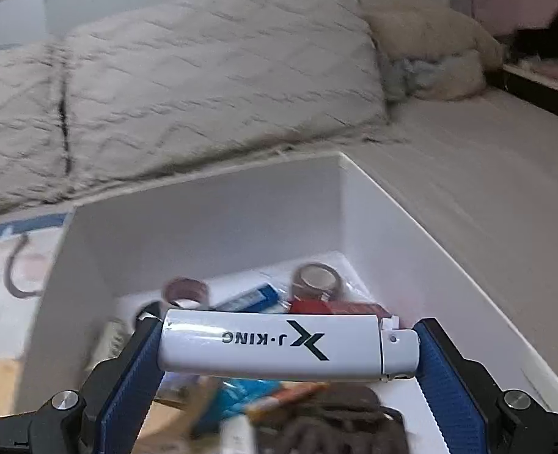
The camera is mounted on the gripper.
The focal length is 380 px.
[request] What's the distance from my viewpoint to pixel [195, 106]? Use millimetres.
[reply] 661 mm.
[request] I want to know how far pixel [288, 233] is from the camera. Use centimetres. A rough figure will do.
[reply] 38 cm.
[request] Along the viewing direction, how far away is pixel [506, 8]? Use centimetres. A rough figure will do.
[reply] 86 cm.
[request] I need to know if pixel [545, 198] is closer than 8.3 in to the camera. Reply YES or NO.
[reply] NO.
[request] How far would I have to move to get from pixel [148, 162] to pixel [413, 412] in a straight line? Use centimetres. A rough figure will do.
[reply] 58 cm.
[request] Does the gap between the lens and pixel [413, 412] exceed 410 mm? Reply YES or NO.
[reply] NO.
